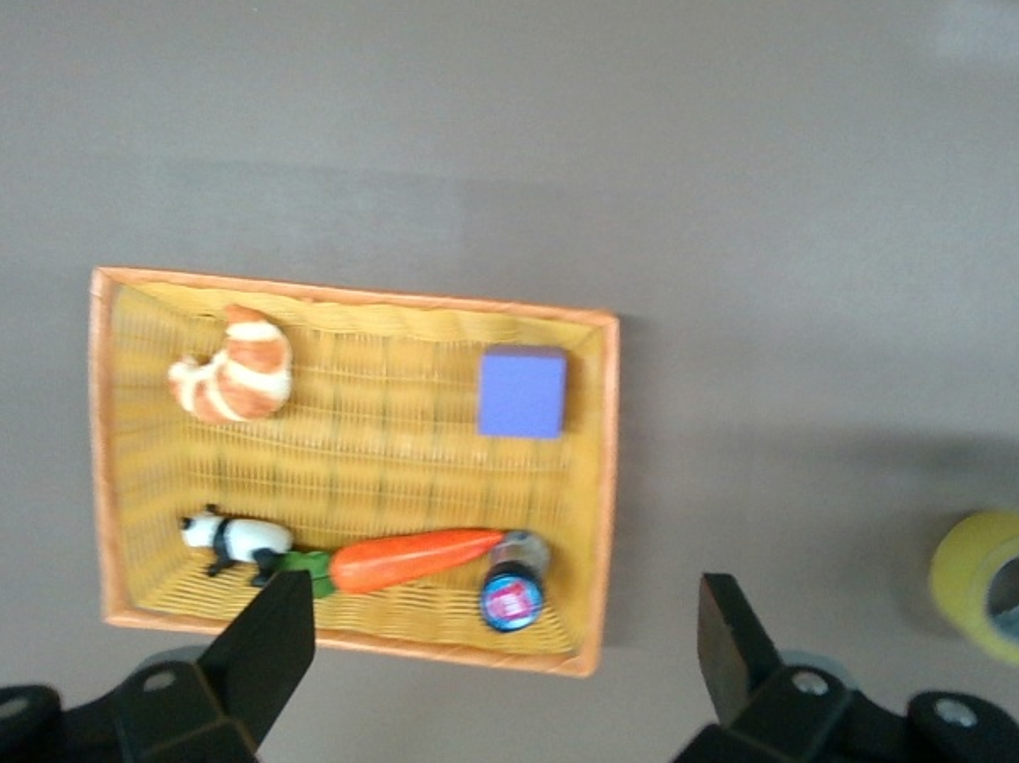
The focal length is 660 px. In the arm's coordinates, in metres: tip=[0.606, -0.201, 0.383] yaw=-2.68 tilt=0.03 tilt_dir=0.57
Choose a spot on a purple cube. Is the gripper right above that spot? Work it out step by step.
Purple cube: at (520, 406)
Spot straight below the gripper: (546, 410)
Gap right in the image: about -0.019 m
Gap up in the image: about 0.003 m
Image right, in the arm's axes = (cos(yaw), sin(yaw)) = (cos(-2.68), sin(-2.68)) = (-0.895, -0.445)
Image up, in the arm's axes = (-sin(yaw), cos(yaw)) = (0.445, -0.895)
Move = gap right * image right + gap up * image up = -0.019 * (-0.895, -0.445) + 0.003 * (0.445, -0.895) = (0.018, 0.006) m
New position = tip + move = (0.606, -0.201) + (0.018, 0.006) = (0.624, -0.195) m
Length of the move = sqrt(0.018^2 + 0.006^2) = 0.019 m
Lined up (within 0.02 m)? 0.019 < 0.02, so yes
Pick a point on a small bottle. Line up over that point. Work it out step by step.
Small bottle: at (513, 598)
Spot straight below the gripper: (546, 410)
Gap right in the image: about -0.026 m
Gap up in the image: about -0.135 m
Image right, in the arm's axes = (cos(yaw), sin(yaw)) = (cos(-2.68), sin(-2.68)) = (-0.895, -0.445)
Image up, in the arm's axes = (-sin(yaw), cos(yaw)) = (0.445, -0.895)
Move = gap right * image right + gap up * image up = -0.026 * (-0.895, -0.445) + (-0.135) * (0.445, -0.895) = (-0.037, 0.132) m
New position = tip + move = (0.606, -0.201) + (-0.037, 0.132) = (0.569, -0.069) m
Length of the move = sqrt((-0.037)^2 + 0.132^2) = 0.137 m
Lined up already (within 0.02 m)? 0.137 >= 0.02, so no
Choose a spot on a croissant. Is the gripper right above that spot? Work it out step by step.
Croissant: at (242, 386)
Spot straight below the gripper: (546, 410)
Gap right in the image: about -0.232 m
Gap up in the image: about 0.018 m
Image right, in the arm's axes = (cos(yaw), sin(yaw)) = (cos(-2.68), sin(-2.68)) = (-0.895, -0.445)
Image up, in the arm's axes = (-sin(yaw), cos(yaw)) = (0.445, -0.895)
Move = gap right * image right + gap up * image up = -0.232 * (-0.895, -0.445) + 0.018 * (0.445, -0.895) = (0.216, 0.087) m
New position = tip + move = (0.606, -0.201) + (0.216, 0.087) = (0.822, -0.114) m
Length of the move = sqrt(0.216^2 + 0.087^2) = 0.233 m
Lined up (within 0.02 m)? 0.233 >= 0.02, so no
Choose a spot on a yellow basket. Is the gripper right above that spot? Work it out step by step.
Yellow basket: at (374, 450)
Spot straight below the gripper: (546, 410)
Gap right in the image: about -0.148 m
Gap up in the image: about -0.044 m
Image right, in the arm's axes = (cos(yaw), sin(yaw)) = (cos(-2.68), sin(-2.68)) = (-0.895, -0.445)
Image up, in the arm's axes = (-sin(yaw), cos(yaw)) = (0.445, -0.895)
Move = gap right * image right + gap up * image up = -0.148 * (-0.895, -0.445) + (-0.044) * (0.445, -0.895) = (0.113, 0.105) m
New position = tip + move = (0.606, -0.201) + (0.113, 0.105) = (0.719, -0.096) m
Length of the move = sqrt(0.113^2 + 0.105^2) = 0.154 m
Lined up (within 0.02 m)? 0.154 >= 0.02, so no
